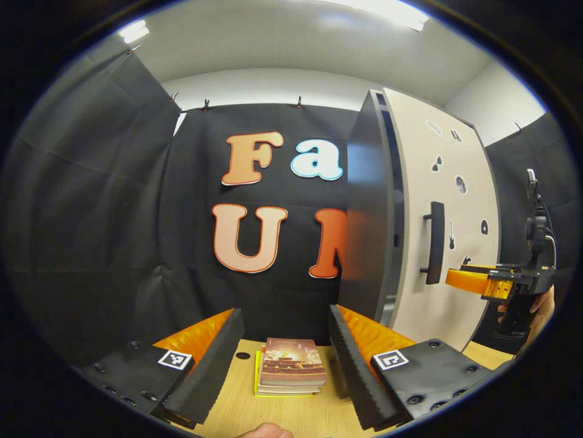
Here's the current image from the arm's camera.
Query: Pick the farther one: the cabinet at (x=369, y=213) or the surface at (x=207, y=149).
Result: The surface at (x=207, y=149).
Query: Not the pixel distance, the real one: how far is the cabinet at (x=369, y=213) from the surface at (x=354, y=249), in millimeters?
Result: 143 mm.
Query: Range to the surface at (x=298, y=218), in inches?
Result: 28.6 in.
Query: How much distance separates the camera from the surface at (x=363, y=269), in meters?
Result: 0.412 m.
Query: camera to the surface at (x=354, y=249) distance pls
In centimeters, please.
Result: 51.6 cm.
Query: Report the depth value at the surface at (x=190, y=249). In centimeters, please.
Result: 75.6 cm.
